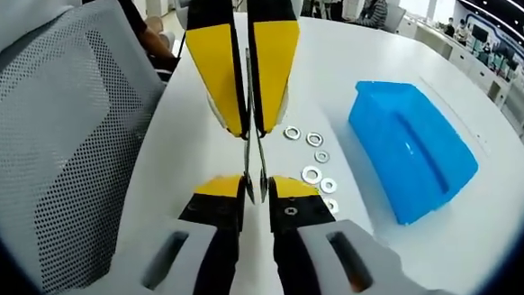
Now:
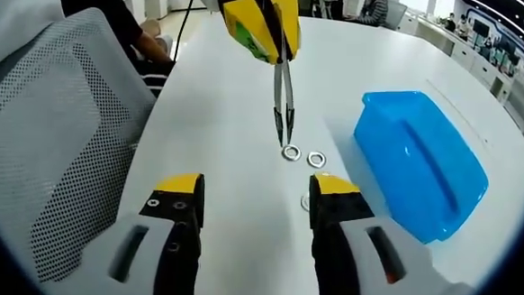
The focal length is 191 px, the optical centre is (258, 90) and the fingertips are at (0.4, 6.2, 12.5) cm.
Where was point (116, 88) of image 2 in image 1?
[129, 75]
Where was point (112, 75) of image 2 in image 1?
[125, 62]
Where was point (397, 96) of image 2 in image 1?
[389, 86]
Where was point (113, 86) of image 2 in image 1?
[126, 73]
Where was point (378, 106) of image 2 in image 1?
[371, 95]
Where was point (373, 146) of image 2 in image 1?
[366, 130]
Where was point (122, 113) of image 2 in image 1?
[134, 99]
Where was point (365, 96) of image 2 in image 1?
[359, 84]
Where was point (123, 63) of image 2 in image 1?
[137, 51]
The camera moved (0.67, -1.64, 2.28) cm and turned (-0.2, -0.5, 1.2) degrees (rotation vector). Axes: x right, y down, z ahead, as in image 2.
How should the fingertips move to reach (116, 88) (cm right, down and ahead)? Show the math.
In image 1: (129, 75)
Lens distortion: too large to triangulate
Estimated depth ≈ 18.9 cm
Right of the camera ≈ -17.7 cm
Down from the camera ≈ -0.2 cm
Offset = (right, down, depth) - fingertips = (-17.7, -0.2, 18.9) - (0.4, 6.2, 12.5) = (-18.1, -6.4, 6.4) cm
Is that point where the fingertips would close? no
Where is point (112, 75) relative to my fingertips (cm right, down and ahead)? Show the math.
In image 1: (125, 62)
Lens distortion: too large to triangulate
Estimated depth ≈ 18.3 cm
Right of the camera ≈ -18.0 cm
Down from the camera ≈ -1.9 cm
Offset = (right, down, depth) - fingertips = (-18.0, -1.9, 18.3) - (0.4, 6.2, 12.5) = (-18.4, -8.1, 5.8) cm
Is that point where the fingertips would close? no
